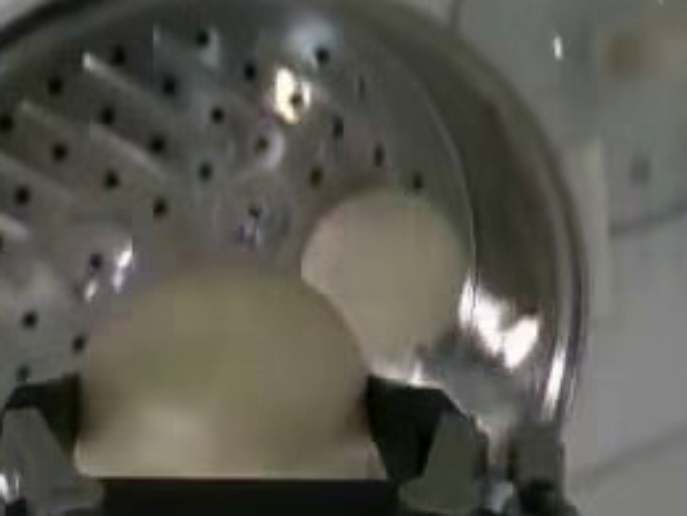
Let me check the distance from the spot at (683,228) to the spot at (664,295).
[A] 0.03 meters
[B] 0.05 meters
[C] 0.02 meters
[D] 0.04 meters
B
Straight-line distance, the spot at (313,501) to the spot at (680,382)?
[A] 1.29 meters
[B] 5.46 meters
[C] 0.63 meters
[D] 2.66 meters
C
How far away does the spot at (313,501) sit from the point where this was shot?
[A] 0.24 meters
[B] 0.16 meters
B
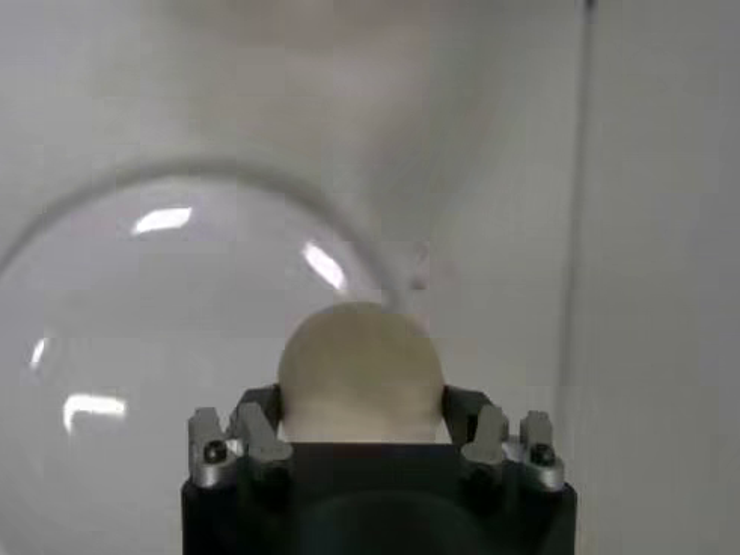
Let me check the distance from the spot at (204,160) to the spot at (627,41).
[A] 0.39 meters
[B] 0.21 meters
A
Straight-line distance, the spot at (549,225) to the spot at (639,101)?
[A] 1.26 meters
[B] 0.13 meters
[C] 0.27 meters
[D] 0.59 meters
B
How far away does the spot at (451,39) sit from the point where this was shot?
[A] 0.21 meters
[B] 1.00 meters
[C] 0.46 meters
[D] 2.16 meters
C
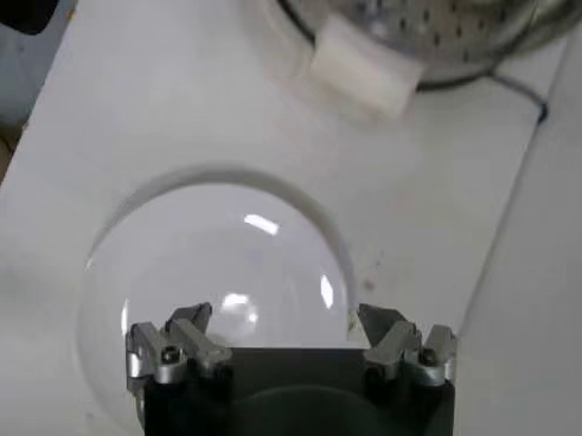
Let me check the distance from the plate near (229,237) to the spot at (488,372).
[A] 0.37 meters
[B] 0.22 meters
A
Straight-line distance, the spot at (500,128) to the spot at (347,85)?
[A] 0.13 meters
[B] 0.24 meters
B
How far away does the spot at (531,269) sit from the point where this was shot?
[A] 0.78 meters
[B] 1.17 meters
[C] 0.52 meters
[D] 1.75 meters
C
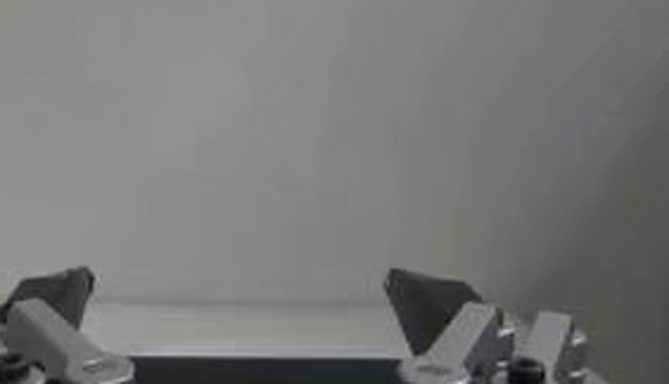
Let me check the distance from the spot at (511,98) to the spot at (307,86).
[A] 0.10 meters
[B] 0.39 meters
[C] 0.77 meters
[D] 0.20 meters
D
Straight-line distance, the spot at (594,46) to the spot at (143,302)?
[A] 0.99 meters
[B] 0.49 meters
B
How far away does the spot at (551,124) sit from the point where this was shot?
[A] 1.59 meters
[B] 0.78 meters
B
